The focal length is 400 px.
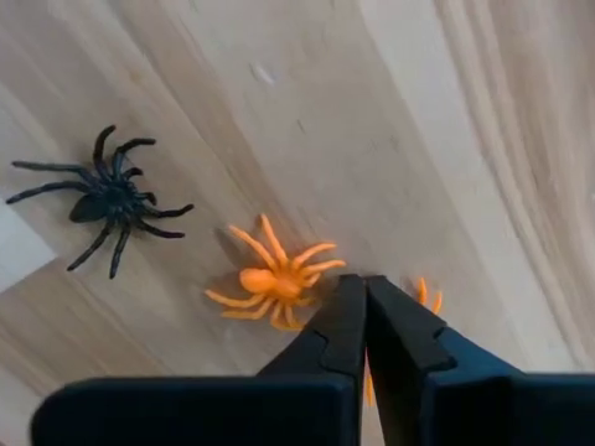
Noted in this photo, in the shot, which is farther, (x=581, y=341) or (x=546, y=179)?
(x=581, y=341)

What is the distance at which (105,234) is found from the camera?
0.095m

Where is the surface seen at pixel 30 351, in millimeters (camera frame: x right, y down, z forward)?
(-67, 32, 106)

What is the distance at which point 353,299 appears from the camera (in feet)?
0.288

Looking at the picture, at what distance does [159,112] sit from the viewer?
8.8cm

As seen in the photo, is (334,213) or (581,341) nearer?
(334,213)

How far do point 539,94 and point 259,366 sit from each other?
0.338ft

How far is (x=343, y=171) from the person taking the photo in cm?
9.7

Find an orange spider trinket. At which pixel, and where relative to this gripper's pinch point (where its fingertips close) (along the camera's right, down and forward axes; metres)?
(275, 278), offset (-0.025, -0.005, -0.007)

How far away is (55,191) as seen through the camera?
0.092 metres

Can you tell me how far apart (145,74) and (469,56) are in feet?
0.234

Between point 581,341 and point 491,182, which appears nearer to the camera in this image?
point 491,182

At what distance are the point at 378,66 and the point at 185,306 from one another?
7.5cm

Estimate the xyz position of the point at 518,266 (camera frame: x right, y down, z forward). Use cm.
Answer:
(6.5, 1.3, 11.2)

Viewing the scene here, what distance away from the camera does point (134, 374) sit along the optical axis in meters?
0.112

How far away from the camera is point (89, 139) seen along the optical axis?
89 millimetres

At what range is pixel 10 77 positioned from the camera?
0.083 metres

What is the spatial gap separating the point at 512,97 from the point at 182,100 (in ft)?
0.253
